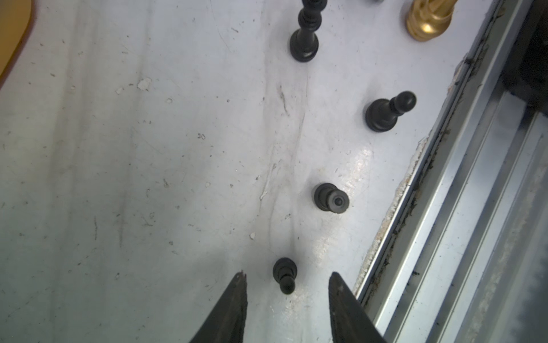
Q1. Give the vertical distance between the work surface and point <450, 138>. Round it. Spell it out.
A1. Zero centimetres.

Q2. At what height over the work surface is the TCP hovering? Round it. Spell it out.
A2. Three centimetres.

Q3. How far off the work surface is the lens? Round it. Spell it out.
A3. Twelve centimetres.

